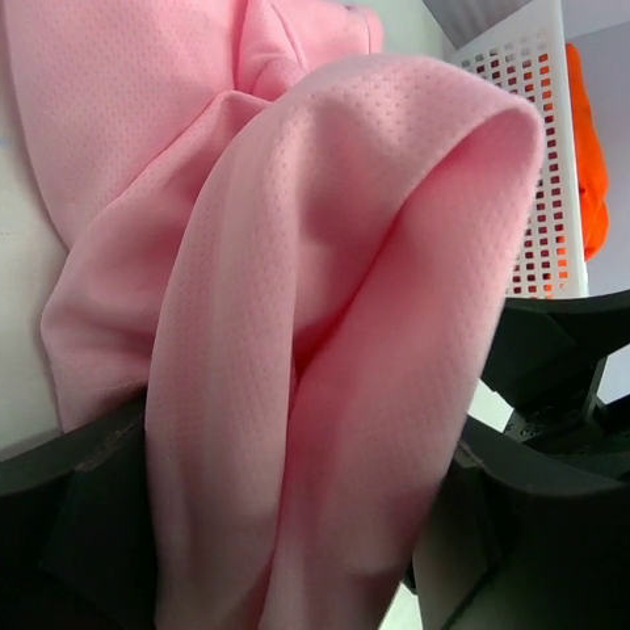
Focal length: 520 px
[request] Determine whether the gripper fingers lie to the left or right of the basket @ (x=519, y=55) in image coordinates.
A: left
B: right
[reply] A
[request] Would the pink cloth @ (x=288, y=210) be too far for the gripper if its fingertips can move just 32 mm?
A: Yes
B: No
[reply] A
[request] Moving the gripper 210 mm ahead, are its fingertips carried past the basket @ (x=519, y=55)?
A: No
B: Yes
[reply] A
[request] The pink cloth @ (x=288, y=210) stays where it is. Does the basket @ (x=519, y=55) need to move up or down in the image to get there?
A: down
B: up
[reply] A
